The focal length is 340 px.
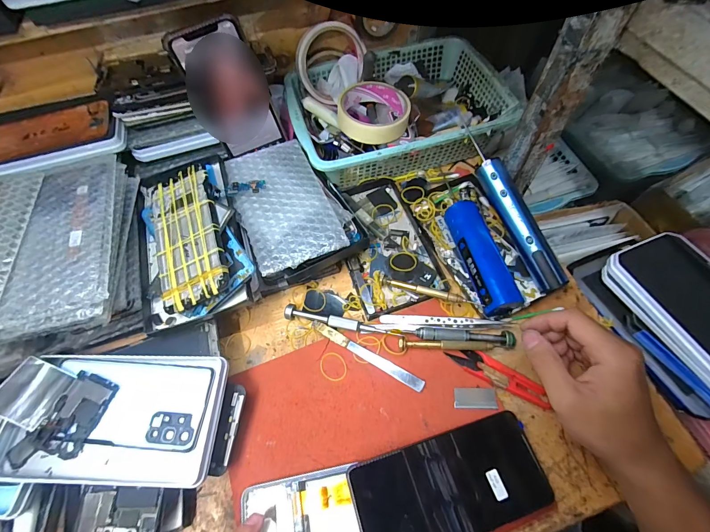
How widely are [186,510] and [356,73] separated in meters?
0.507

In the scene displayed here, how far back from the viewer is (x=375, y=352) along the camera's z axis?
1.123ft

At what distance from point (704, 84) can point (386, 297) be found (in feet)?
0.950

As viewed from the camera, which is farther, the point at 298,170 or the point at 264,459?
the point at 298,170

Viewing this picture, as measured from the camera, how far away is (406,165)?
427 millimetres

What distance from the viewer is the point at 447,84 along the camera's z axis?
477 millimetres

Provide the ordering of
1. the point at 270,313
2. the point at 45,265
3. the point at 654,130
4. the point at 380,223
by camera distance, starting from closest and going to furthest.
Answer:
the point at 45,265 < the point at 270,313 < the point at 380,223 < the point at 654,130

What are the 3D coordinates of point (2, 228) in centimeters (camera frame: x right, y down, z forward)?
(-30.9, -3.3, 29.3)

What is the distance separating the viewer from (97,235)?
0.297 m

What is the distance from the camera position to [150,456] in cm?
30.0

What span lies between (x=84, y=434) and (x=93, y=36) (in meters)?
0.421

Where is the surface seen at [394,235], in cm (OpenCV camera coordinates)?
(4.8, -3.8, 41.3)

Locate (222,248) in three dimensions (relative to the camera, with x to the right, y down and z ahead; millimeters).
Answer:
(-129, -17, 327)

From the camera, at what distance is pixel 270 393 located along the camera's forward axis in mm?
331

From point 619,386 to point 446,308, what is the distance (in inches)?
6.11

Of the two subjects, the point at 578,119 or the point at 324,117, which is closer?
the point at 324,117

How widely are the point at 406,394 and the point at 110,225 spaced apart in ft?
1.036

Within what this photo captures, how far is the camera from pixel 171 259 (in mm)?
332

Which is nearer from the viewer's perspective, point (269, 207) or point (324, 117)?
point (269, 207)

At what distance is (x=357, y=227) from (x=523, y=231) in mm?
177

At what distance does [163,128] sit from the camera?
394mm

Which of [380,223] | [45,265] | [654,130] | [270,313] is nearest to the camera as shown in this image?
[45,265]

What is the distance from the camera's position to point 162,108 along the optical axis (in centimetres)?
37.7
